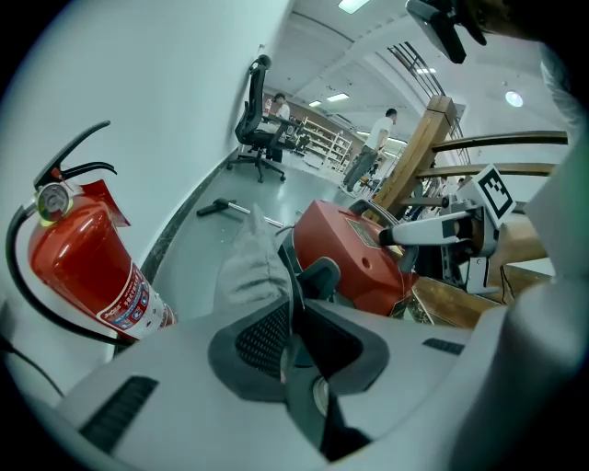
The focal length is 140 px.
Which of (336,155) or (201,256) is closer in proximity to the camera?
(201,256)

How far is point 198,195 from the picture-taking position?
2.385ft

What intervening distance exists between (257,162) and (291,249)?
146.6 centimetres

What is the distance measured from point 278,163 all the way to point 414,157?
6.720 feet

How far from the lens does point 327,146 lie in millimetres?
4749

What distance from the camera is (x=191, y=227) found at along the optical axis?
578 mm

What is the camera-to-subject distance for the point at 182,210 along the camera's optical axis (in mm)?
548

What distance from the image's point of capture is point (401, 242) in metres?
0.140

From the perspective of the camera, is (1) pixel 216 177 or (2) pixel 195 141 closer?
(2) pixel 195 141

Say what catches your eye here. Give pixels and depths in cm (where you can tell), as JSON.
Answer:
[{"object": "standing person", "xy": [375, 139]}, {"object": "wooden railing", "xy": [420, 152]}, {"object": "grey dust bag", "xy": [248, 267]}, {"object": "black office chair", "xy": [252, 132], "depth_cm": 101.5}]

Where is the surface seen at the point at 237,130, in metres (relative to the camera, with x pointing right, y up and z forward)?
(-0.528, 0.969, 1.086)

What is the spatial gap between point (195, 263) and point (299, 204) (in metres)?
0.953

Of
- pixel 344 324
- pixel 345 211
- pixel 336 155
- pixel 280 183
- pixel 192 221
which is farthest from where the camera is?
pixel 336 155

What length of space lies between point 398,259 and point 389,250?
19mm

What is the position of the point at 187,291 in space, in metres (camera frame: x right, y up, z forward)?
(-0.359, -0.198, 0.381)

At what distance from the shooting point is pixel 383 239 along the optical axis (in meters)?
0.181

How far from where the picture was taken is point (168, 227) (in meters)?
0.439

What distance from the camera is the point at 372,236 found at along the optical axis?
0.191 meters
